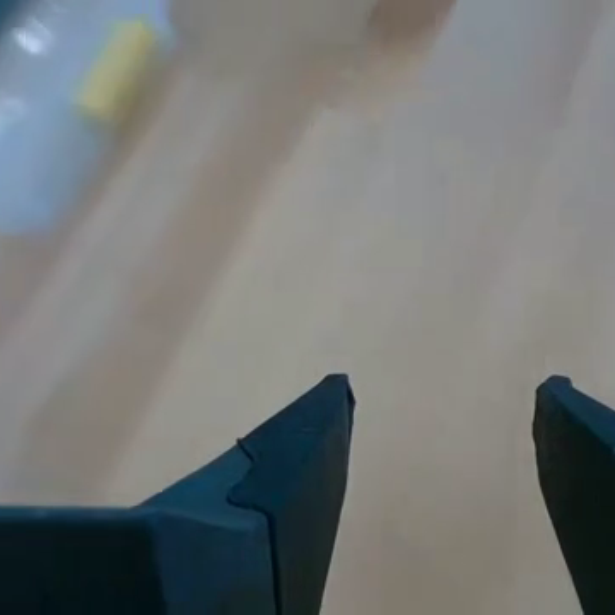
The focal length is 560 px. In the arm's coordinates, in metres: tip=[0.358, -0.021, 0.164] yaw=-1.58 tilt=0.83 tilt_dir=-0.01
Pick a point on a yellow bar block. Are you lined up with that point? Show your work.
Yellow bar block: at (113, 82)
Spot straight below the gripper: (409, 519)
Error right in the picture ≈ -0.177 m
Error up in the picture ≈ 0.249 m
Picture right, in the arm's axes = (cos(yaw), sin(yaw)) = (cos(-1.58), sin(-1.58)) = (-0.009, -1.000)
Picture up, in the arm's axes = (-sin(yaw), cos(yaw)) = (1.000, -0.009)
Move = error right × picture right + error up × picture up = -0.177 × (-0.009, -1.000) + 0.249 × (1.000, -0.009) = (0.251, 0.175) m
Target = tip + move = (0.358, -0.021) + (0.251, 0.175) = (0.609, 0.154) m
Distance to move = √(0.251² + 0.175²) = 0.306 m
Lined up (within 0.02 m)? 0.306 ≥ 0.02, so no
